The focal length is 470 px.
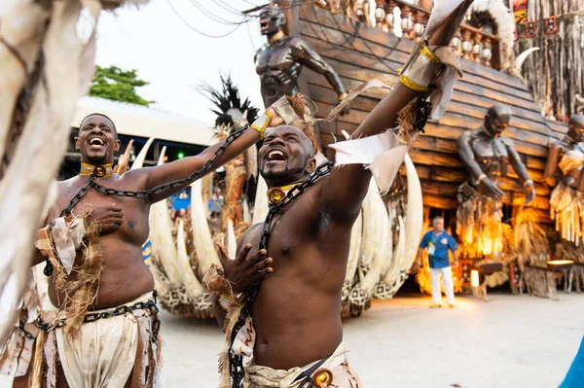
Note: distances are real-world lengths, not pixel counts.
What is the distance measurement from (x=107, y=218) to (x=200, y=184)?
3177 millimetres

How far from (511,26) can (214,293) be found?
9.32 metres

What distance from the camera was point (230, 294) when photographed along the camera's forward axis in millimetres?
1810

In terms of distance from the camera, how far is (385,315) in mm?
6836

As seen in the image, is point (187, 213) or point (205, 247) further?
point (187, 213)

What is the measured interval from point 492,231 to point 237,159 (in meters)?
4.69

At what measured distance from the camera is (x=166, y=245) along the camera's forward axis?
18.3 ft

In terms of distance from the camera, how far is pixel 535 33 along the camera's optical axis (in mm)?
13039

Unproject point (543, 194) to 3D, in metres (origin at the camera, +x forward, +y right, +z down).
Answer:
(9.23, 4.95, 0.02)

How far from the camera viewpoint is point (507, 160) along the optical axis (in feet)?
26.9

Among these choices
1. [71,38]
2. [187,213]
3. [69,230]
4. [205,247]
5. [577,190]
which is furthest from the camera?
[577,190]

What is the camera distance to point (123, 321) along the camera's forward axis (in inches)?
89.3

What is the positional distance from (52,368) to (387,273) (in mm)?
4484

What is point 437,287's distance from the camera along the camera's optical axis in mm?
7414

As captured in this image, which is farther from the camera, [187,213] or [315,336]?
[187,213]

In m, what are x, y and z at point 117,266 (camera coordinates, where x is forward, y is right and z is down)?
(2.28, -0.85, 0.35)

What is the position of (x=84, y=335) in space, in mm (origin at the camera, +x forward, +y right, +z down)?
(2215, -981, 666)

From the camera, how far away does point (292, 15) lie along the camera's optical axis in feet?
19.7

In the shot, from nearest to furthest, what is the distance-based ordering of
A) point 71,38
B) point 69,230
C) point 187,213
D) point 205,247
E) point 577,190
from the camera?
point 71,38 < point 69,230 < point 205,247 < point 187,213 < point 577,190

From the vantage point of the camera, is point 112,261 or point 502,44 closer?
point 112,261

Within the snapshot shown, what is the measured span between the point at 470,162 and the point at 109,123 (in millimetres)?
6580

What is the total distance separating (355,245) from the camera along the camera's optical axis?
540 cm

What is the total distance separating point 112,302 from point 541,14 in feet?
46.7
